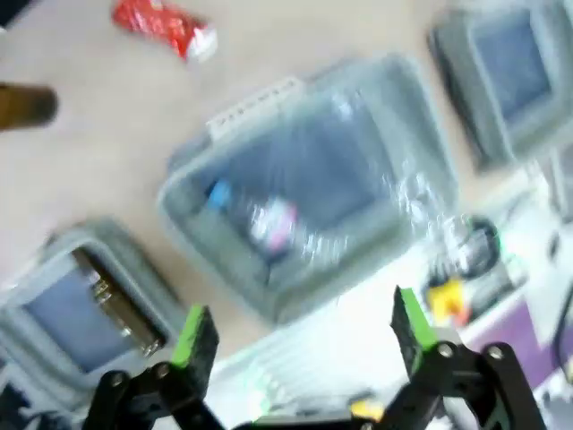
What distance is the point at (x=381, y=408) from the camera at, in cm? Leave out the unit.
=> 69.2
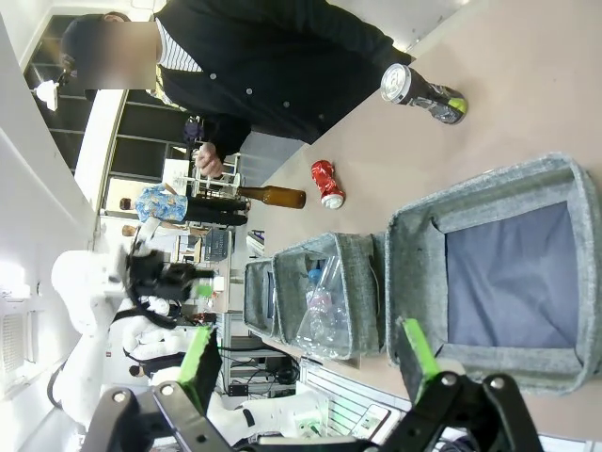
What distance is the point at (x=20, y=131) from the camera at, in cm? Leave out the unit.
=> 207.9
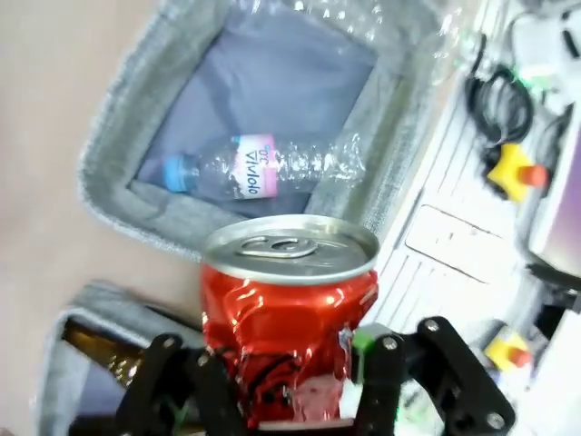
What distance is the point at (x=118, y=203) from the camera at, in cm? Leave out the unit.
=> 22.6
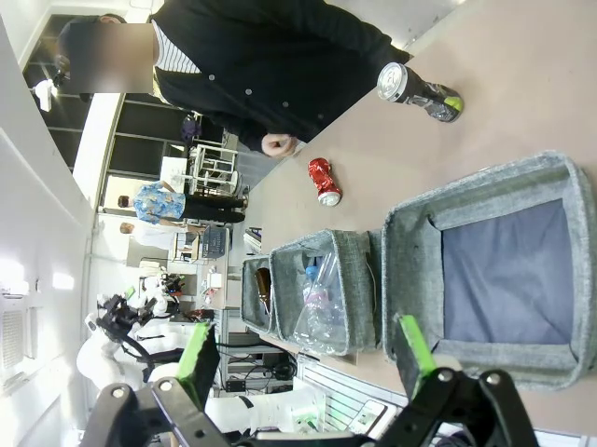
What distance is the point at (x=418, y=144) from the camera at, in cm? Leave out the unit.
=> 53.5
